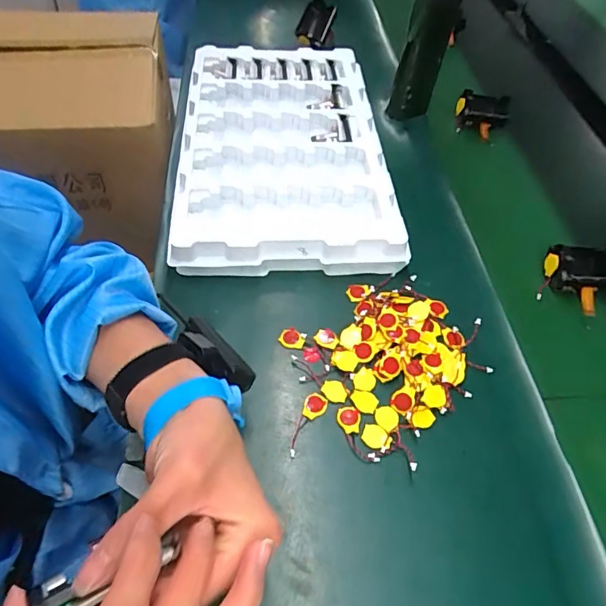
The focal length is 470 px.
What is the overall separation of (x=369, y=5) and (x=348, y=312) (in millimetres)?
832

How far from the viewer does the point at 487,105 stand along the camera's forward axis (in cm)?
71.1

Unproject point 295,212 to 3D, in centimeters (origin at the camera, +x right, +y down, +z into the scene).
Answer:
(-0.9, -10.7, 55.8)

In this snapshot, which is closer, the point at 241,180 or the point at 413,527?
the point at 413,527

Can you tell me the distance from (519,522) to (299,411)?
191 mm

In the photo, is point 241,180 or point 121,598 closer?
point 121,598

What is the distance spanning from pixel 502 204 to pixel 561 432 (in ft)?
1.20

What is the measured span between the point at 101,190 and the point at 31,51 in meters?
0.21

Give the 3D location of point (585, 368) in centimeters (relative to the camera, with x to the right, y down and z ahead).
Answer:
(27.9, 6.5, 46.9)

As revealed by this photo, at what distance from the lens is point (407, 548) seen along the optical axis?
0.35m

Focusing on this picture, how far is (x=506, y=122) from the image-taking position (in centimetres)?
72.1

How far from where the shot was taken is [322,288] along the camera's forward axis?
509 mm

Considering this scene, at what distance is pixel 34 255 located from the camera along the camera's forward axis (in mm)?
357

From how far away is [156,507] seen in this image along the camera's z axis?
0.23 m

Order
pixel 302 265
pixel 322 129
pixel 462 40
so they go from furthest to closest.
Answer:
pixel 462 40 → pixel 322 129 → pixel 302 265

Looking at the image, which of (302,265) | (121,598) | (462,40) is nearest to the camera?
(121,598)

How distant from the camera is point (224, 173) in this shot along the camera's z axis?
1.887 feet

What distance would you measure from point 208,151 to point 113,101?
0.623 feet

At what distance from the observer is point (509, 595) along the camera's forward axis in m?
0.34

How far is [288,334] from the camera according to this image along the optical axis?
0.46 meters

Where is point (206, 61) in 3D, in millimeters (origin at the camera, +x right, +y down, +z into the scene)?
(-149, -371, 728)

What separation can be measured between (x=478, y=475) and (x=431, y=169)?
445 millimetres

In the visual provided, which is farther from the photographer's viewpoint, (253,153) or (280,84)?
(280,84)
